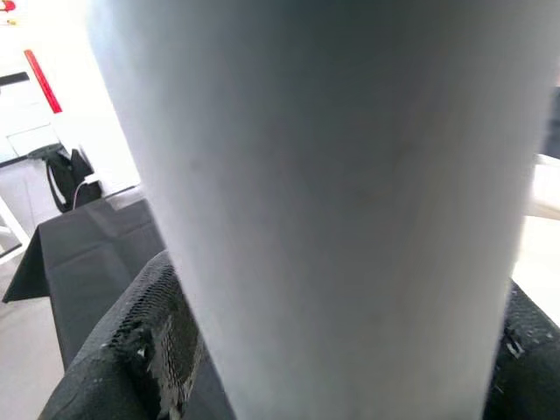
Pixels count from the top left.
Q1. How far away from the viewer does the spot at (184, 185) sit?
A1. Its depth is about 51 millimetres.

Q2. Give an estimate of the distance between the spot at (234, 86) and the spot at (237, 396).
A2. Best guess: 53 millimetres.

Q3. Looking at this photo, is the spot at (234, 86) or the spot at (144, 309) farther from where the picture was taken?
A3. The spot at (144, 309) is the farther one.

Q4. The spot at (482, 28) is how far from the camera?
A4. Estimated at 39 millimetres.

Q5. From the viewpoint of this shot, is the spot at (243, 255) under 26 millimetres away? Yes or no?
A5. no

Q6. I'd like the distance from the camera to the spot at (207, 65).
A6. Maybe 42 millimetres.

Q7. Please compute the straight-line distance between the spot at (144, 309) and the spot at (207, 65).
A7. It comes to 44 millimetres.

